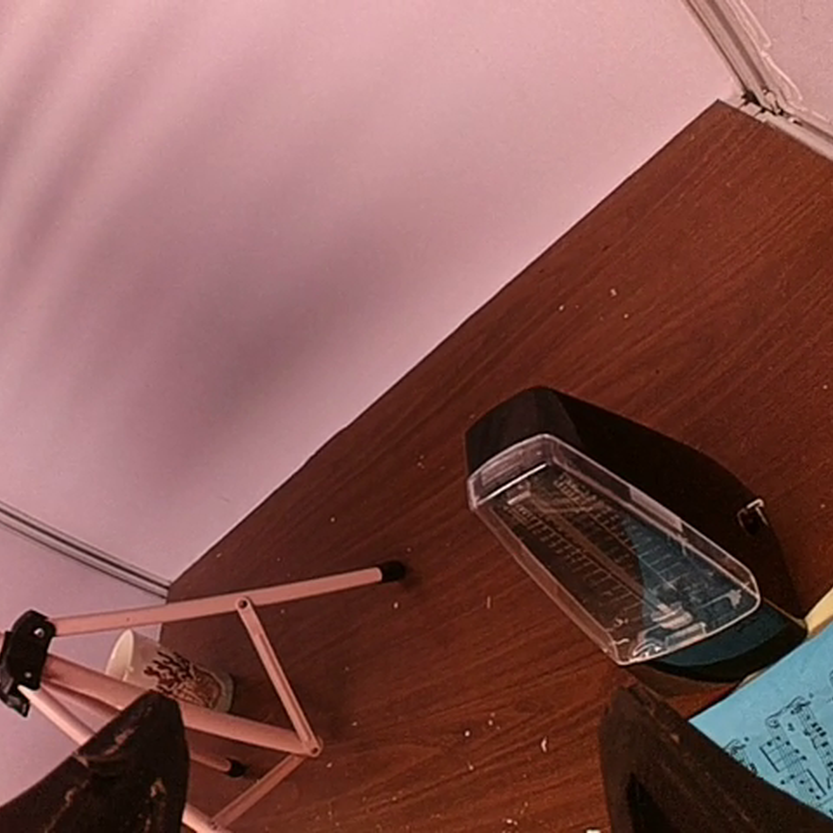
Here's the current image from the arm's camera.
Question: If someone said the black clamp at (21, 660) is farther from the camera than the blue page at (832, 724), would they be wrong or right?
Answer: right

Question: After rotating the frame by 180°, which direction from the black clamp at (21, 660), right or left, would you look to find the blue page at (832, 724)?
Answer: left

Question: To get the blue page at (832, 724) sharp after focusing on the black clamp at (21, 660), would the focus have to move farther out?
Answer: no

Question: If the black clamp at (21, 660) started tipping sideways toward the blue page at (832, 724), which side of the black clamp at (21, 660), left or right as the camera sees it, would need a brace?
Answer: right

